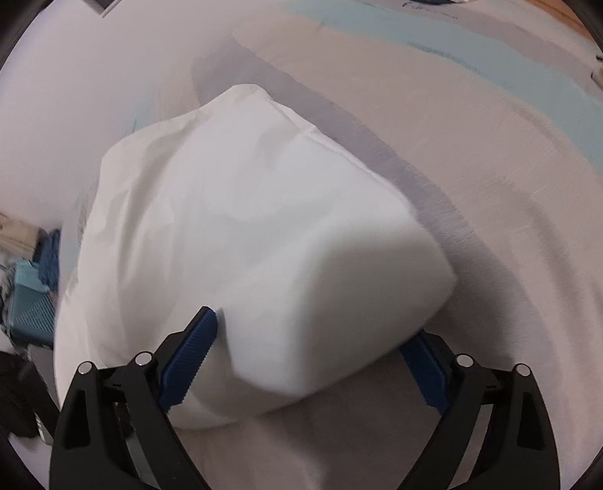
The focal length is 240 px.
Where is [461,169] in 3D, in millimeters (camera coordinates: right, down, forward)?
(82, -39, 97)

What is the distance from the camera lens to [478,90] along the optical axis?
0.345ft

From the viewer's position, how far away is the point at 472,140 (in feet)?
0.322

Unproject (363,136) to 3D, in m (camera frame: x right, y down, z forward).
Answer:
(0.039, -0.069, 0.136)

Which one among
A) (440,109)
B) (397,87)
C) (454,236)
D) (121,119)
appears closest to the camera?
(454,236)

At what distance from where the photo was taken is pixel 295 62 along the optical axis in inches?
9.40

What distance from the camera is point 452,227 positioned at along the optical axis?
0.091 m

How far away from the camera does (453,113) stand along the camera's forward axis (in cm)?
10.9

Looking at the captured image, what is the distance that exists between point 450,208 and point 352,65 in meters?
0.183

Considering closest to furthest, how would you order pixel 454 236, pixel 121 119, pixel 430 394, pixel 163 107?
pixel 430 394
pixel 454 236
pixel 163 107
pixel 121 119

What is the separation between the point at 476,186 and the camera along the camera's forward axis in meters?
0.090

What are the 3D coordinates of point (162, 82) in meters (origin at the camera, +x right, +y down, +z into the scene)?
(-0.438, -0.513, 0.518)

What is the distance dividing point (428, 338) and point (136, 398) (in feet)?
0.356

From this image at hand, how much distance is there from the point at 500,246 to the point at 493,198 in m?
0.025

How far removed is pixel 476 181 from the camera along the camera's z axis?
3.58 inches

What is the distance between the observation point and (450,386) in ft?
0.193

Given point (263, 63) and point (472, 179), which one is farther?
point (263, 63)

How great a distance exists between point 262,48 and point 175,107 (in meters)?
0.214

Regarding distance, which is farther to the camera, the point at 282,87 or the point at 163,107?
the point at 163,107

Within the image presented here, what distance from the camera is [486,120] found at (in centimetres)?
9.7

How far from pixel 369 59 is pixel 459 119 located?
0.422 ft

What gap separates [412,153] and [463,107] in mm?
59
